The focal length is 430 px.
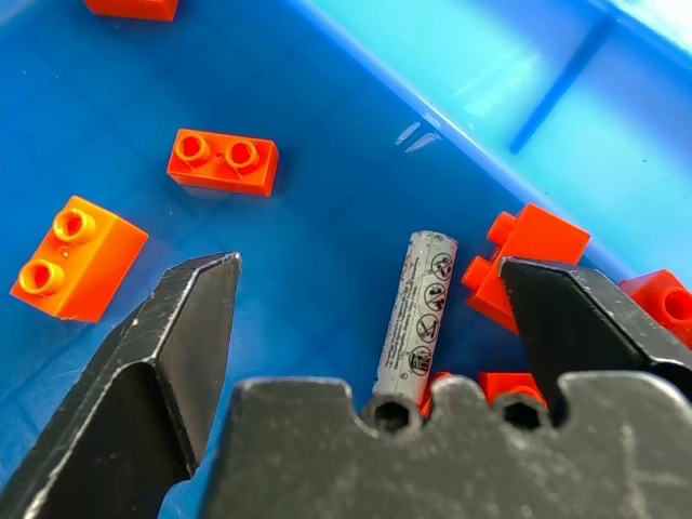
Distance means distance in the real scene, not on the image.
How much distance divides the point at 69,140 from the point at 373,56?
0.112 meters

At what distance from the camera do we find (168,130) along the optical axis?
15.0 cm

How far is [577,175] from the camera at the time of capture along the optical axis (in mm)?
135

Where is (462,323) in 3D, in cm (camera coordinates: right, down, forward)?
(3.6, 2.0, 12.8)

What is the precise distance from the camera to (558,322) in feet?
0.259

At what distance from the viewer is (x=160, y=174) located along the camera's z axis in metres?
0.145

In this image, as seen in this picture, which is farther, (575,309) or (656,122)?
(656,122)

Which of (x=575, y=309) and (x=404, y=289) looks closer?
(x=575, y=309)

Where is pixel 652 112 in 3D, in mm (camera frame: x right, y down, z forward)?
(102, -48, 139)

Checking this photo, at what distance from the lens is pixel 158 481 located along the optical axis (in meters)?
0.063

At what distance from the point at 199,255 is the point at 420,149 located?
8.0cm

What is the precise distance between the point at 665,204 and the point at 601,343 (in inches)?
3.63

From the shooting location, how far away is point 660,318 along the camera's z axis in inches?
4.15

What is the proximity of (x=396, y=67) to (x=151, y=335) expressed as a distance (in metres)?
0.126

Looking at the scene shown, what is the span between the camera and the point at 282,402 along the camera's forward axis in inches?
2.03

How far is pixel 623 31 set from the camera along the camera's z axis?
0.482 feet

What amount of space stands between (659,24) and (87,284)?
0.199 m

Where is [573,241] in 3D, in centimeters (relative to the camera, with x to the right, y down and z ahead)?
(6.3, -0.5, 11.4)

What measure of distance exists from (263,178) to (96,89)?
0.262ft

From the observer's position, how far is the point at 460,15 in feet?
0.504
